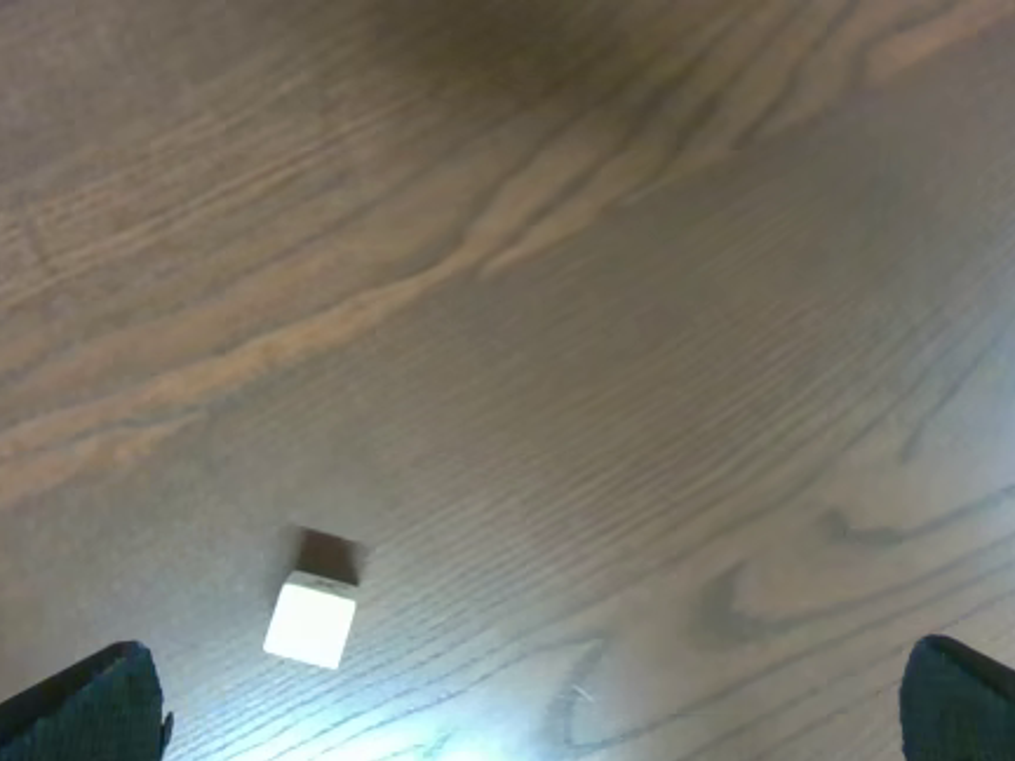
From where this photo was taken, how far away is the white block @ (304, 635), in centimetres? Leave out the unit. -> 31.3
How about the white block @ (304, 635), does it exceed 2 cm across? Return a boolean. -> True
